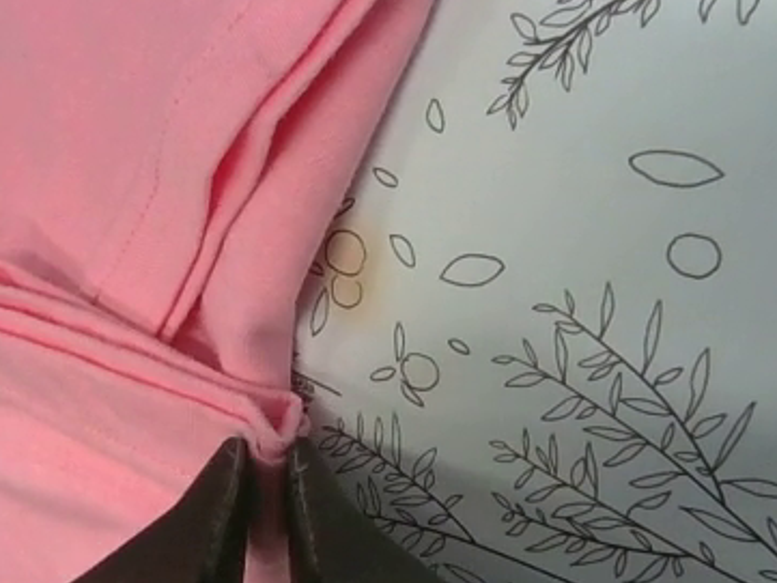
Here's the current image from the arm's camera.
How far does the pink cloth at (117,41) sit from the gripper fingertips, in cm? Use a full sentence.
The pink cloth at (117,41) sits 8.7 cm from the gripper's fingertips.
